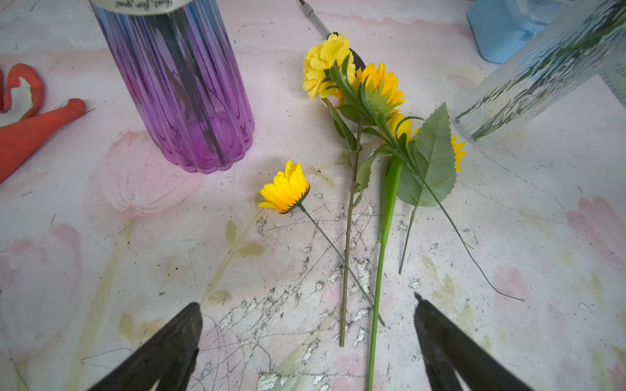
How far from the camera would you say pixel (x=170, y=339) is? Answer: The camera is 7.5 centimeters from pixel (x=170, y=339).
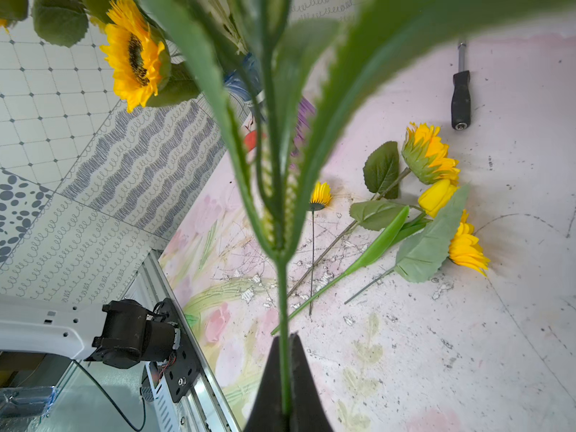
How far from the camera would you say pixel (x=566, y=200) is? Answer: The camera is 24.6 centimeters from pixel (x=566, y=200).
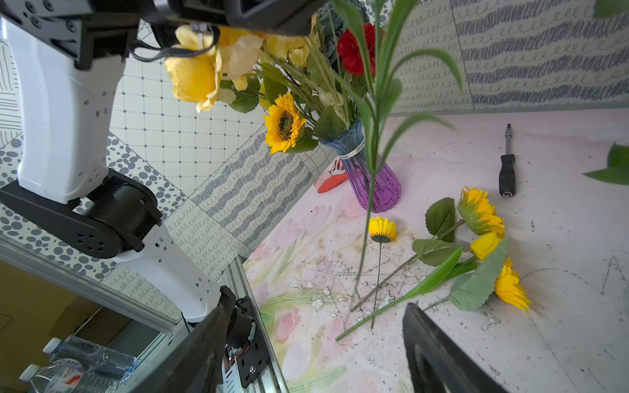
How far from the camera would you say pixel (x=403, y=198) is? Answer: The camera is 51.3 centimeters from pixel (x=403, y=198).
